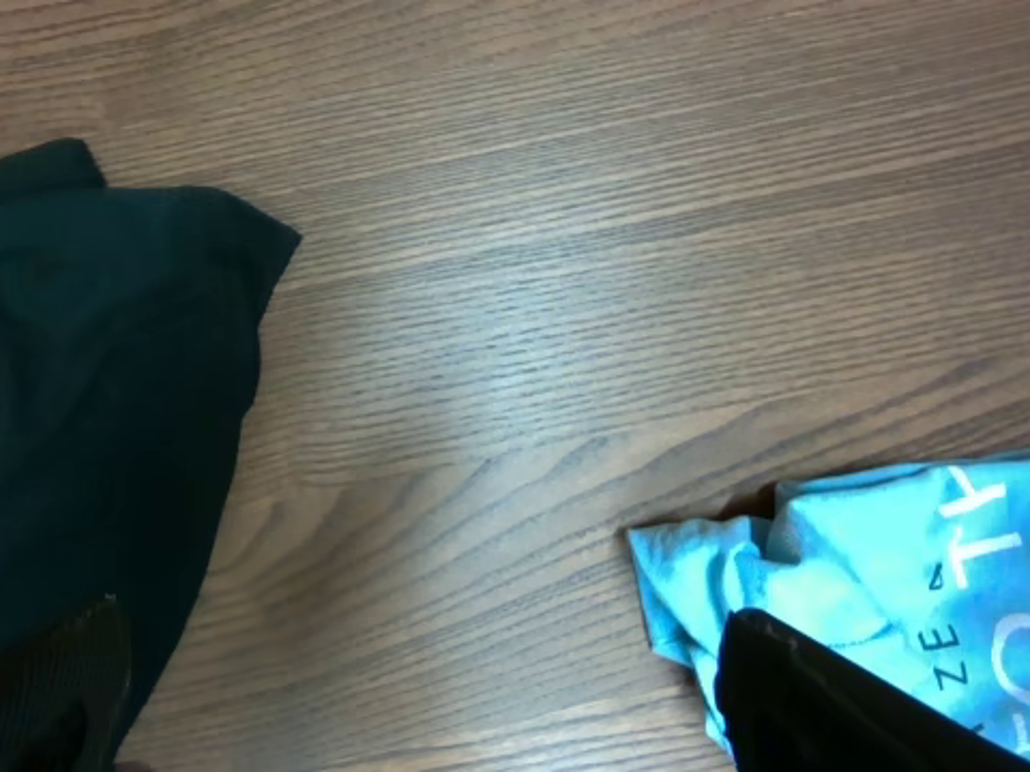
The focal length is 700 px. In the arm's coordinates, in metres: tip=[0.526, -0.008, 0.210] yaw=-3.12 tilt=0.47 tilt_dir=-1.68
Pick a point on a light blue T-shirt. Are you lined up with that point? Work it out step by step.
Light blue T-shirt: at (932, 565)
Where the gripper would land: (390, 466)
Gap right in the image ~ 0.235 m
Gap up in the image ~ -0.040 m
Image right, in the arm's axes = (cos(yaw), sin(yaw)) = (cos(-3.12), sin(-3.12)) = (-1.000, -0.022)
Image up, in the arm's axes = (-sin(yaw), cos(yaw)) = (0.022, -1.000)
Move = gap right * image right + gap up * image up = 0.235 * (-1.000, -0.022) + (-0.040) * (0.022, -1.000) = (-0.236, 0.035) m
Target = tip + move = (0.526, -0.008) + (-0.236, 0.035) = (0.290, 0.027) m
Length of the move = sqrt((-0.236)**2 + 0.035**2) = 0.239 m
Lined up (within 0.02 m)? 0.239 >= 0.02, so no
